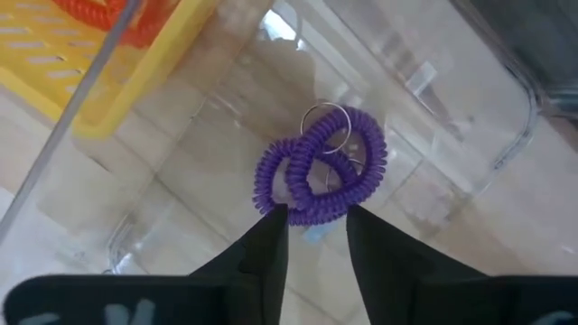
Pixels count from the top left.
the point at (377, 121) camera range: 15 cm
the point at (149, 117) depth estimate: 15 cm
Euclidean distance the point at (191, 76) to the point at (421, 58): 11 cm
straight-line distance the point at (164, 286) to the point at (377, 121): 14 cm
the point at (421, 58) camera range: 14 cm
